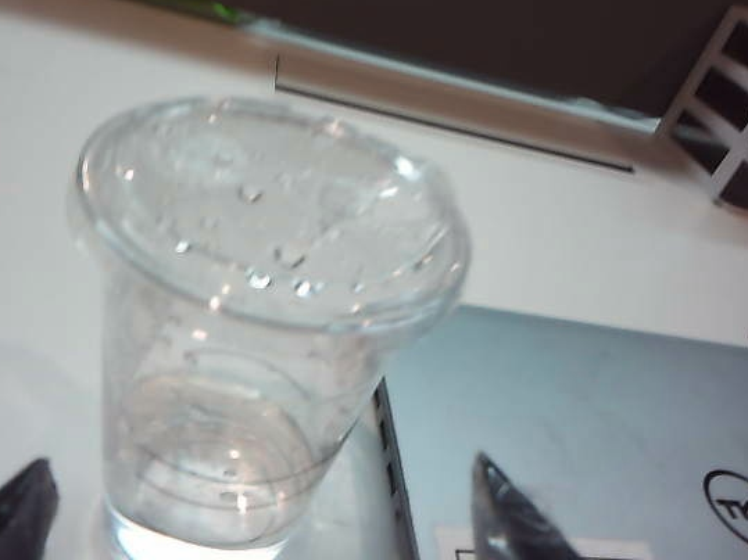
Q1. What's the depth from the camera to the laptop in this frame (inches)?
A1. 11.7

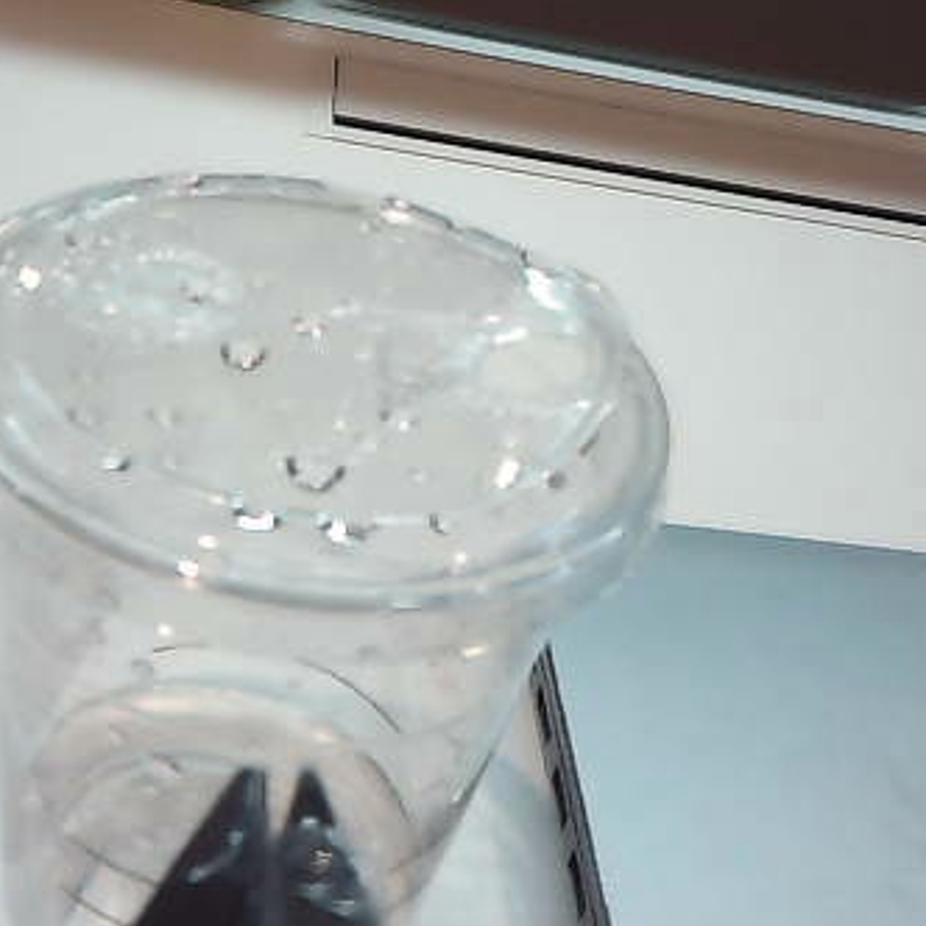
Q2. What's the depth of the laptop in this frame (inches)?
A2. 11.2

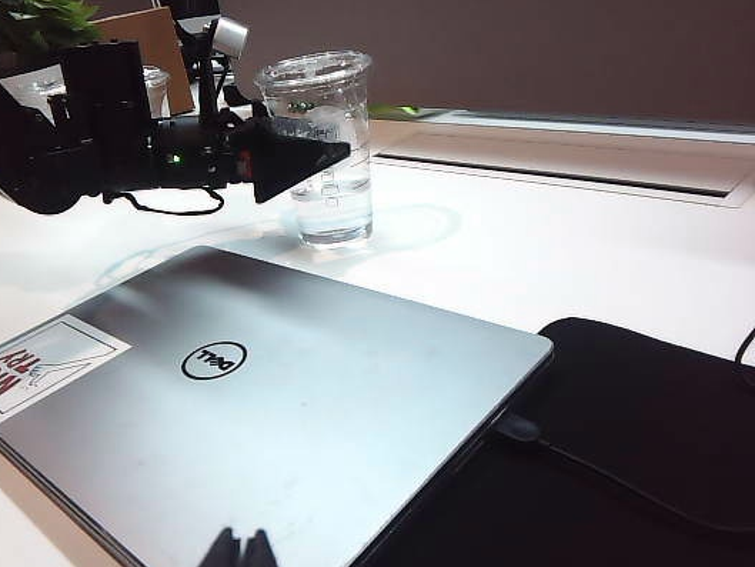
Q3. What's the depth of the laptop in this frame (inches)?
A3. 14.0

